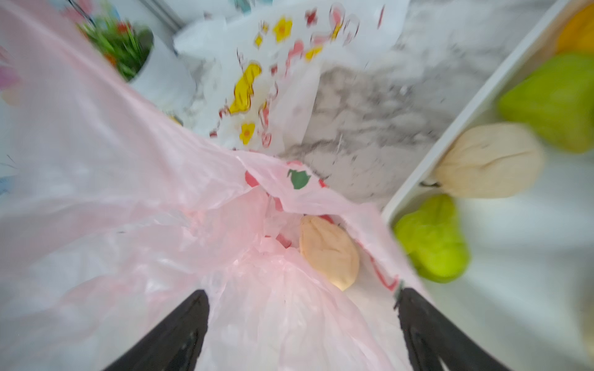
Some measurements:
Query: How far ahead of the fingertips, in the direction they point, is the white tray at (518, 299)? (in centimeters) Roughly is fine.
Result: Approximately 8 centimeters
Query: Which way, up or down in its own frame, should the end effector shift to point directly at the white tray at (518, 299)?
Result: Down
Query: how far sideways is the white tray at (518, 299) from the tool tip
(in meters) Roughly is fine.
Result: 0.22 meters right
